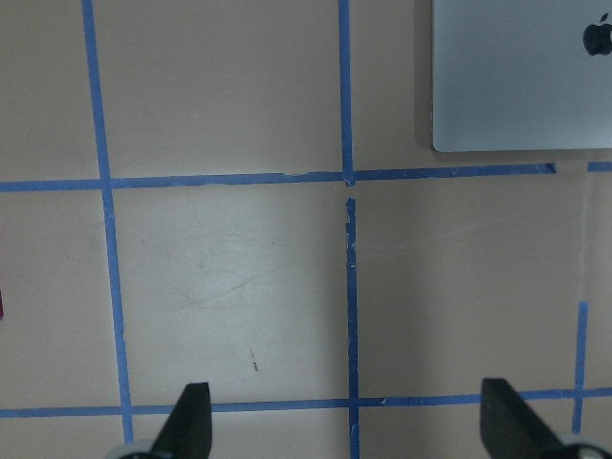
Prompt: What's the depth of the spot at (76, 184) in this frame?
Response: 0.44 metres

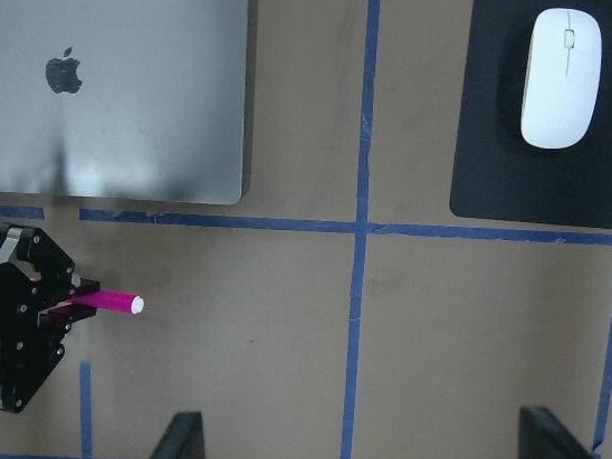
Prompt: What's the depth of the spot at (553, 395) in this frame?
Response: 0.48 metres

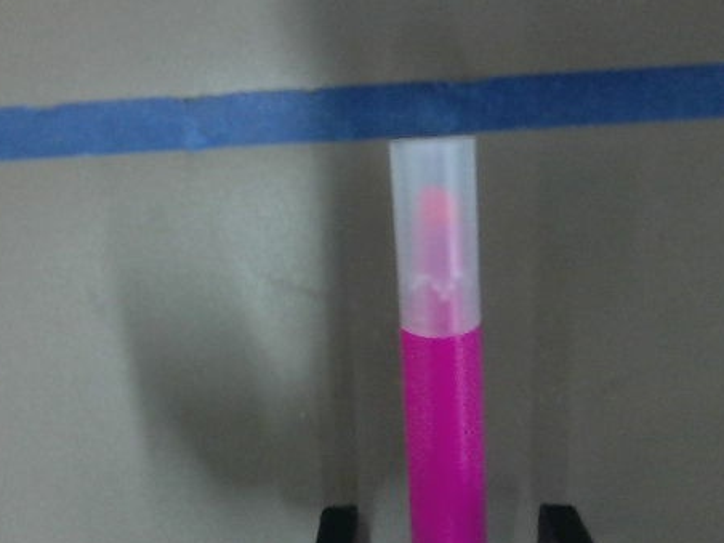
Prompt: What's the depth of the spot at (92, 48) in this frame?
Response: 0.14 metres

